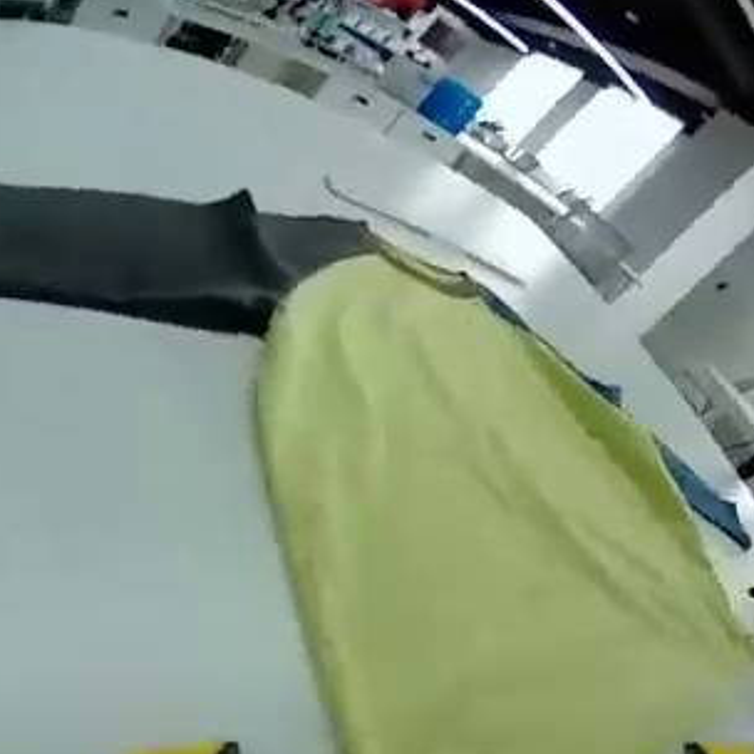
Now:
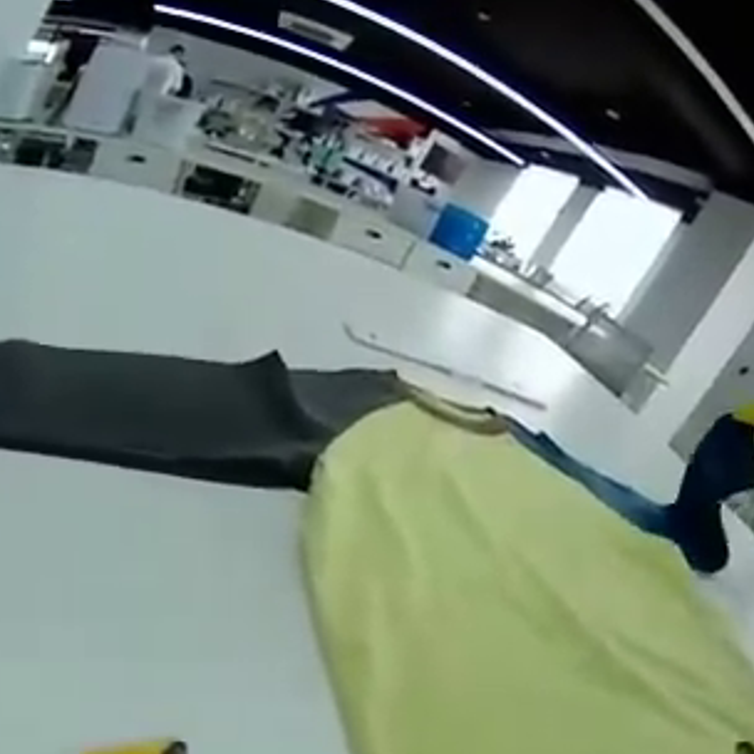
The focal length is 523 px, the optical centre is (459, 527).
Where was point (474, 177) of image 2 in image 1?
[473, 56]
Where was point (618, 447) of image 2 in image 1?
[588, 333]
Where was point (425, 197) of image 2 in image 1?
[419, 69]
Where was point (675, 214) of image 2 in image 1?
[677, 124]
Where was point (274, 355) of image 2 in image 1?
[243, 195]
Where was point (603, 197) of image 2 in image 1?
[605, 94]
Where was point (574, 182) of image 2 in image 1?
[577, 75]
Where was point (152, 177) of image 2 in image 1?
[136, 30]
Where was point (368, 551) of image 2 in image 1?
[330, 405]
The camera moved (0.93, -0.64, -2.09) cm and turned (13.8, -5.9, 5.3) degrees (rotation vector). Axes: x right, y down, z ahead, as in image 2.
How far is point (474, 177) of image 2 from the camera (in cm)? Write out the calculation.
Match in image 1: (473, 56)
Lens distortion: too large to triangulate
Depth by eye: about 595.8 cm
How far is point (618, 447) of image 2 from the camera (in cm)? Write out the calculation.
Match in image 1: (588, 333)
Lens distortion: too large to triangulate
Depth by eye: about 75.6 cm
